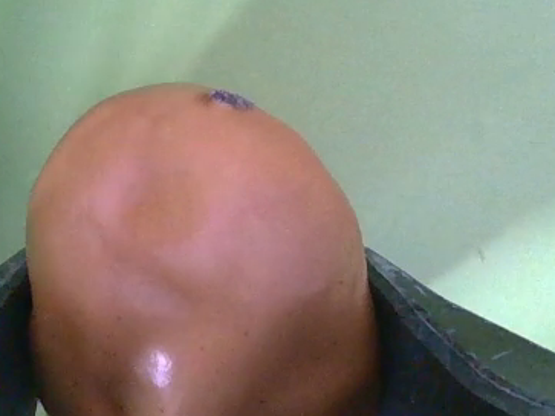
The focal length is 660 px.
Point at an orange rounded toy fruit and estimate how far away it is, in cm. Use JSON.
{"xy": [204, 326], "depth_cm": 9.9}
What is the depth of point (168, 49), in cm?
14.5
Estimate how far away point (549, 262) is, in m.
0.17
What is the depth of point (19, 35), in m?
0.14
